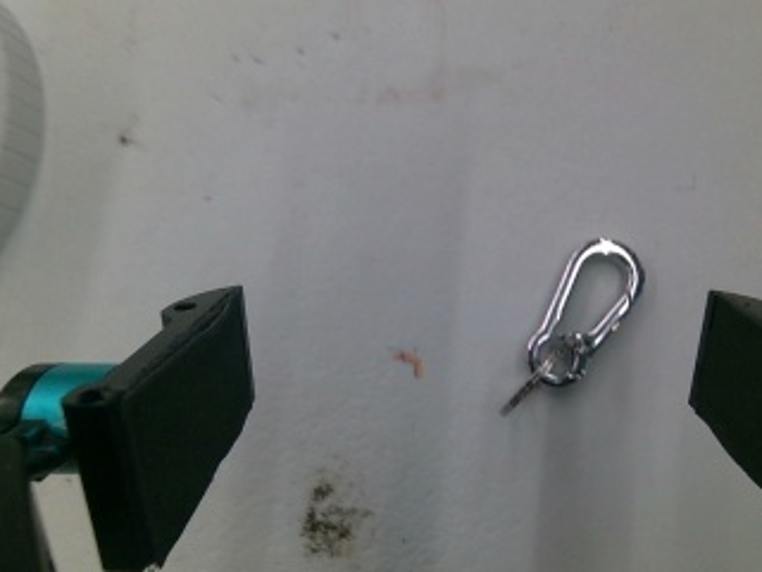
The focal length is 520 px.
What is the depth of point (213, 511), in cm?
16.5
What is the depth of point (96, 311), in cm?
18.3
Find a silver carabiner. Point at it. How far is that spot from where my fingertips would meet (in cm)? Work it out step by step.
Where the fingertips would meet: pixel (463, 320), depth ≈ 11.4 cm
Silver carabiner: pixel (606, 249), depth ≈ 16.1 cm
Ahead = object depth − fingertip depth = 16.1 − 11.4 = 4.7 cm
Right of the fingertips ≈ 4.9 cm
Down from the fingertips ≈ -1.9 cm
Straight-line distance = √(ahead² + right² + down²) = √(4.7² + 4.9² + (-1.9)²) = 7.1 cm
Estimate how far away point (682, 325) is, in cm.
15.7
